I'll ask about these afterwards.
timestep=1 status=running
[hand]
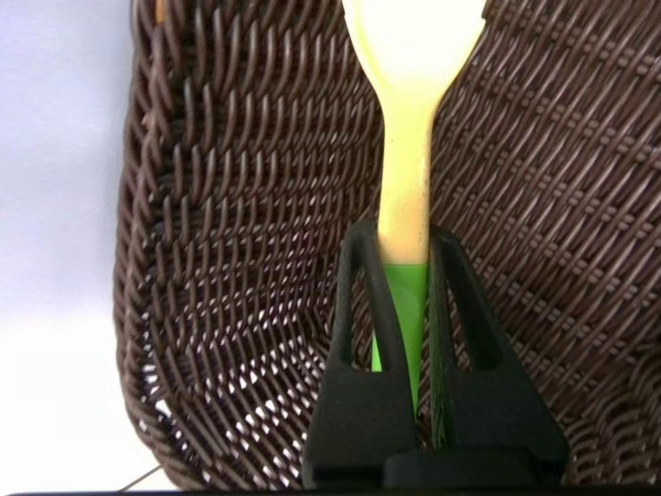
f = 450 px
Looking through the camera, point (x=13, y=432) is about 0.232 m away.
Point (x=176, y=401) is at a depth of 0.204 m.
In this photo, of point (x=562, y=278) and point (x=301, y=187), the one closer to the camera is point (x=562, y=278).
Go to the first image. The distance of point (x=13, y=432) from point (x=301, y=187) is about 0.191 m.
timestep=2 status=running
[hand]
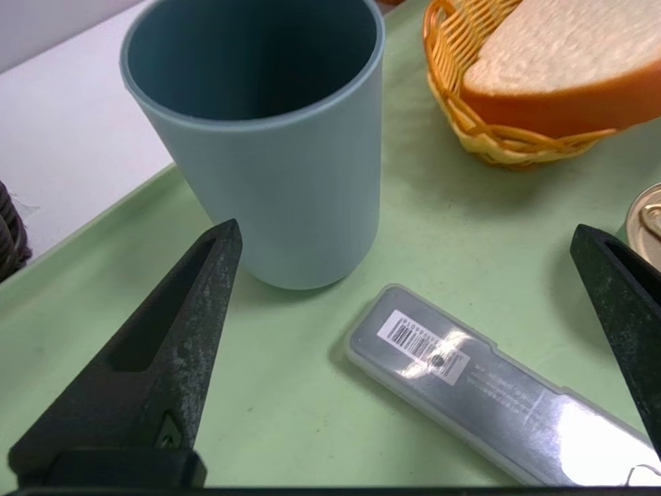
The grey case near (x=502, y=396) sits 0.152 m from the camera.
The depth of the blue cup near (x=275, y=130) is 0.106 m.
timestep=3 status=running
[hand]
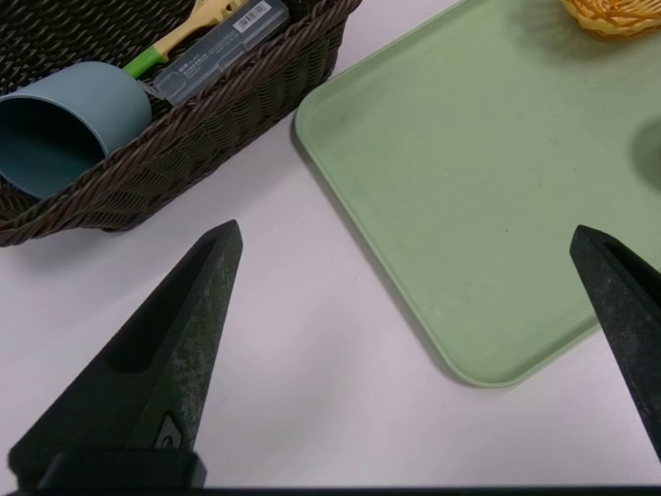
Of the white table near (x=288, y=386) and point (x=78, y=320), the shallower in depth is the white table near (x=288, y=386).
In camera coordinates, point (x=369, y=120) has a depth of 0.358 m.
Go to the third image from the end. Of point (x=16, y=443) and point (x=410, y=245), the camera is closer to point (x=410, y=245).
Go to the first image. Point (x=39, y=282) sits 0.171 m from the camera.
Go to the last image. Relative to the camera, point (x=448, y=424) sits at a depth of 0.279 m.
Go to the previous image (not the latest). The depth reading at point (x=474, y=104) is 0.191 m.
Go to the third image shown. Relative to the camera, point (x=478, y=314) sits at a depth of 0.293 m.
